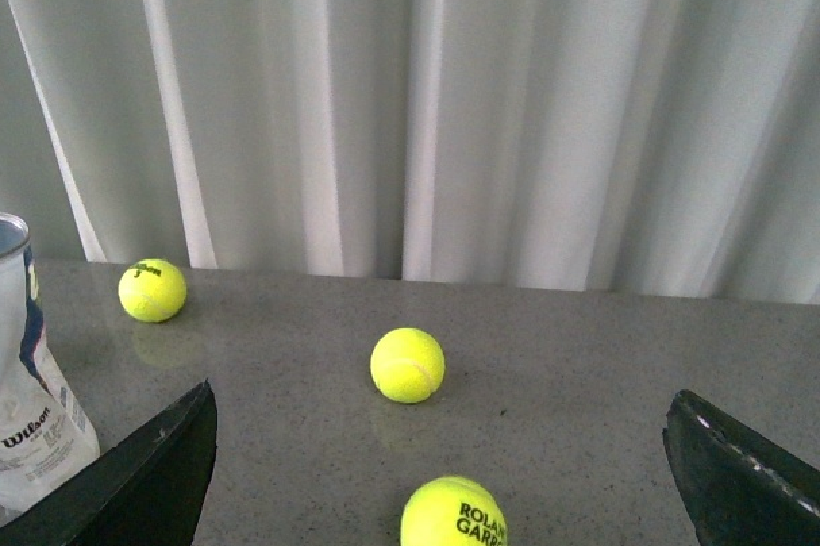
Query: Give me the range from the camera to the ball at pixel column 451, row 527. Give it in m. Leave out the unit.
Result: 0.318
Query: Tell me whether the ball at pixel column 451, row 527 sits left of the fingers. (Y/N)
Result: N
